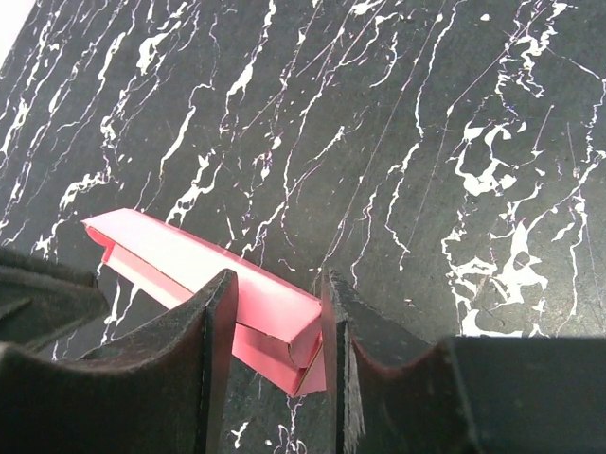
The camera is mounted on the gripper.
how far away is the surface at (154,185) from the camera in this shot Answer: 32.3 cm
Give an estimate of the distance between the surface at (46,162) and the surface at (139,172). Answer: 13.7 cm
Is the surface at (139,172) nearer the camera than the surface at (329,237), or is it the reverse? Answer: the surface at (329,237)
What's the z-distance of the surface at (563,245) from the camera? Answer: 19.2 cm
